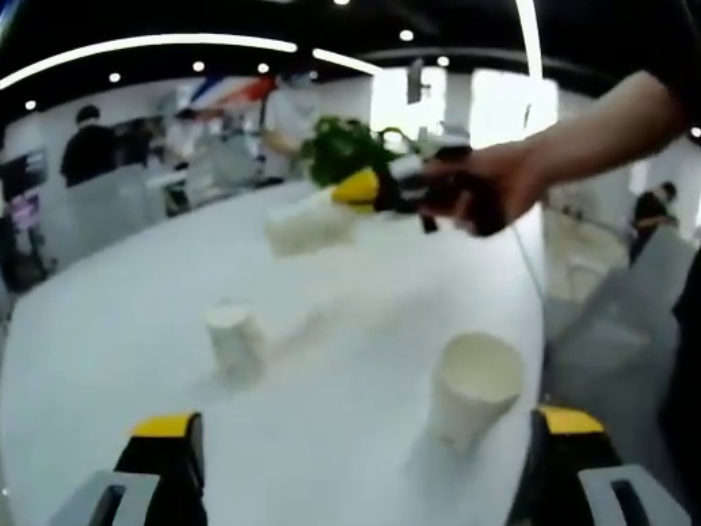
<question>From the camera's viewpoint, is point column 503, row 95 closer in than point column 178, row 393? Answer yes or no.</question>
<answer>no</answer>
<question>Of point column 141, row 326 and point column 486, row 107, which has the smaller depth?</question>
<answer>point column 141, row 326</answer>
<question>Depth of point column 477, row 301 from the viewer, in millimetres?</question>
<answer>roughly 442 millimetres</answer>
